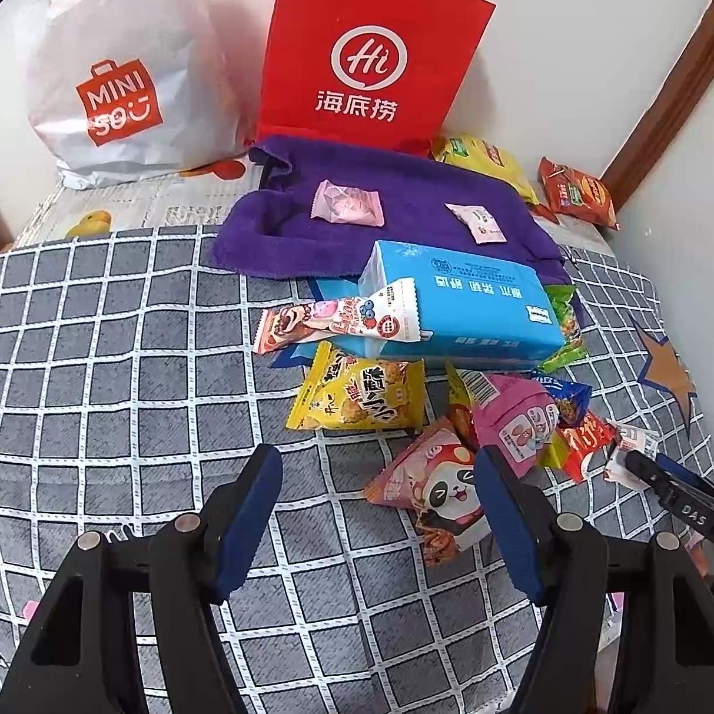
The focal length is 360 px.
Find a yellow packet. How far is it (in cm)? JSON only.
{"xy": [346, 391], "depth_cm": 21.7}
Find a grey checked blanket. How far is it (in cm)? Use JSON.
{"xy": [111, 391], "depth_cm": 20.1}
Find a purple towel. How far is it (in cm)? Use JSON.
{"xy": [278, 226], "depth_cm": 31.6}
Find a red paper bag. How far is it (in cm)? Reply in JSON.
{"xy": [369, 50], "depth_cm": 28.7}
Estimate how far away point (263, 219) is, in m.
0.286
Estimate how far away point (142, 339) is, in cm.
22.5
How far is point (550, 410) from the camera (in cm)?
21.8
